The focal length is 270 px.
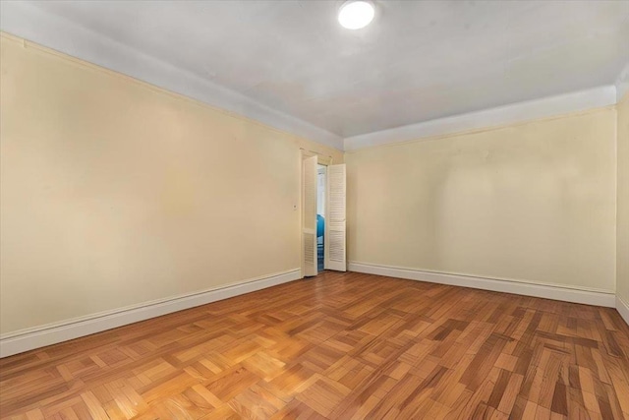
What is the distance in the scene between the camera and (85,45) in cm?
227

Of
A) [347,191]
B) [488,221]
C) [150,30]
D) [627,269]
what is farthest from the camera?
[347,191]

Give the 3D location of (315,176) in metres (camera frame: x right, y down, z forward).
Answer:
(0.02, -0.55, 4.46)

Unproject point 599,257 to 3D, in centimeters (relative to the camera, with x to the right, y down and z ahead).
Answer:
(331, 55, 316)

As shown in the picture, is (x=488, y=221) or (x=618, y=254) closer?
(x=618, y=254)

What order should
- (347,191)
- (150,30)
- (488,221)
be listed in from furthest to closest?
(347,191)
(488,221)
(150,30)

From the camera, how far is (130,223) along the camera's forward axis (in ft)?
8.28

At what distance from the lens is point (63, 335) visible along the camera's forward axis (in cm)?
215

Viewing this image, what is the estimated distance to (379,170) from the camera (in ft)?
15.9

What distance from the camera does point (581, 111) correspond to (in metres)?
3.27

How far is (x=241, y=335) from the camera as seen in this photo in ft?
7.54

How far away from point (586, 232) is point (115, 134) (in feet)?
16.9

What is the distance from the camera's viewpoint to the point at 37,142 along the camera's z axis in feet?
6.73

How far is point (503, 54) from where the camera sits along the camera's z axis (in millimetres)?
2525

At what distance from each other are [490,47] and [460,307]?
2618 mm

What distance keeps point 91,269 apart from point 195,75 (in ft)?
7.02

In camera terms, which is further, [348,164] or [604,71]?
[348,164]

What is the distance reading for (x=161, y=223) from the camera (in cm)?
275

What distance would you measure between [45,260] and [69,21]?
6.15ft

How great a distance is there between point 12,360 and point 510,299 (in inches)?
187

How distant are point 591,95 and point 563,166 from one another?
850 millimetres

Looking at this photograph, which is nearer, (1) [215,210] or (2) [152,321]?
(2) [152,321]

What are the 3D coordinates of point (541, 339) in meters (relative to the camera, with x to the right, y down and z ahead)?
(1.87, 1.07, 2.24)
